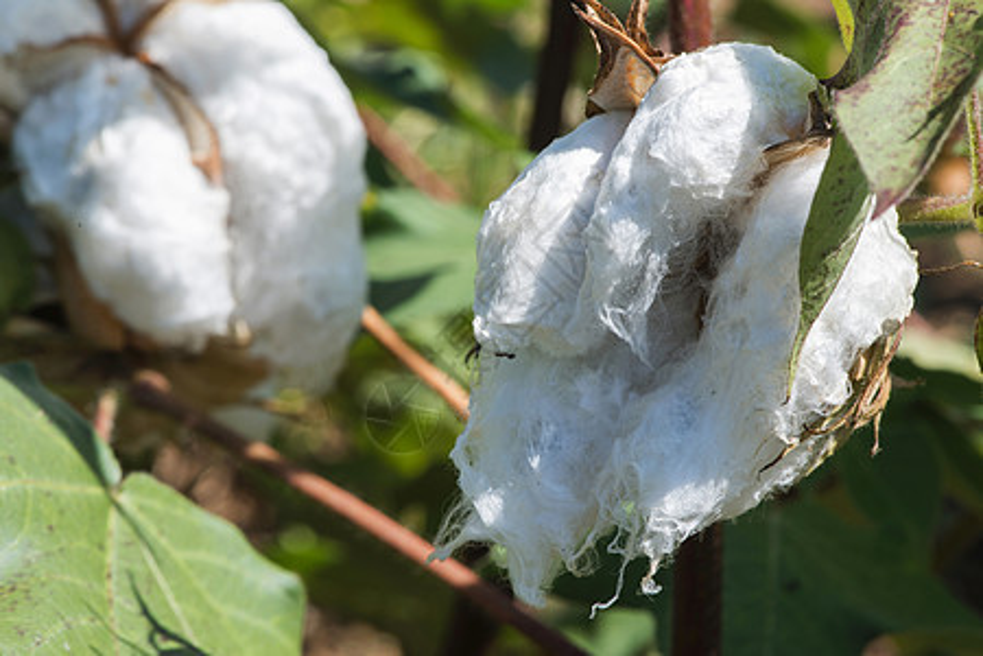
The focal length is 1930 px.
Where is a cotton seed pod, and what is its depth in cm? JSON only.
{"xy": [665, 324], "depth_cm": 26.8}
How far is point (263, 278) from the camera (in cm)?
38.3
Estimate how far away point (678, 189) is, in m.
0.254
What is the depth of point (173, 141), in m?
0.376
